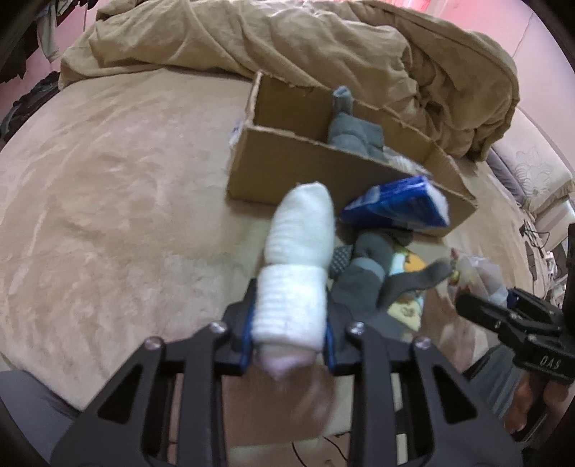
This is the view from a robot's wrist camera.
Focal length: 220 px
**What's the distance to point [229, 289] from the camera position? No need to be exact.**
0.14 meters

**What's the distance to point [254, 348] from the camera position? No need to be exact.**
0.08 meters

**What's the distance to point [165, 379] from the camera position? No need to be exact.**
0.05 meters

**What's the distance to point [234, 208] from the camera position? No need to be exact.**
0.17 meters

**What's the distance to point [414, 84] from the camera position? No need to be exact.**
0.33 meters

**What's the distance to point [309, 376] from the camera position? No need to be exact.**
0.12 meters

